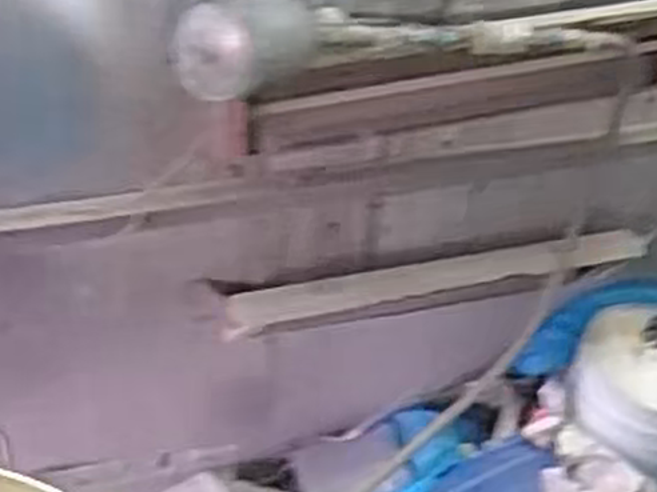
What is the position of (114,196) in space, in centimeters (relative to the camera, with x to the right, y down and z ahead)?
(-25.0, -5.8, 121.9)

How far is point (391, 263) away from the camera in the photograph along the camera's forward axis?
1440 millimetres

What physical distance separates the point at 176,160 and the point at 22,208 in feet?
0.59

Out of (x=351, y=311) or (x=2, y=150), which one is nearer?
(x=2, y=150)

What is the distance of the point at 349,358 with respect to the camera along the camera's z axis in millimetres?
1571

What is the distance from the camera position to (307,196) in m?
1.30

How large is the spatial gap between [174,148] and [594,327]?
807 millimetres

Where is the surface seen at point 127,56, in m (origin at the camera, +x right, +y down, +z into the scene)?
(-0.212, -0.201, 1.101)

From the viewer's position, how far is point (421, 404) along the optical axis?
166.7 centimetres

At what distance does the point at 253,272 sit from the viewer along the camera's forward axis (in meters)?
1.37

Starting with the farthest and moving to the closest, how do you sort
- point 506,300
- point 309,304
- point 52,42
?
point 506,300 → point 309,304 → point 52,42

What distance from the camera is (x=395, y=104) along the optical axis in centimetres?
123.3

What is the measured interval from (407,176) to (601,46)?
300 millimetres

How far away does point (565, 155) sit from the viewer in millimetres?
1422

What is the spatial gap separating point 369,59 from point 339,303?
37.5cm

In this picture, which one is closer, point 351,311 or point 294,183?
point 294,183

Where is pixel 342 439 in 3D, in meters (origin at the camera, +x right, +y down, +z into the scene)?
(0.024, 0.318, 1.681)

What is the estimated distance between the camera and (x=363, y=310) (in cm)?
142.4

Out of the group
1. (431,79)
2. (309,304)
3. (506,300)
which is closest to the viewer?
(431,79)

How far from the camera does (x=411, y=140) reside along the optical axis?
129.3 cm

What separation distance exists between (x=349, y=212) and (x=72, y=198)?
1.180ft

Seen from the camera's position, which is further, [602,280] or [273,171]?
[602,280]

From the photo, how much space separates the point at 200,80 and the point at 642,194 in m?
0.83
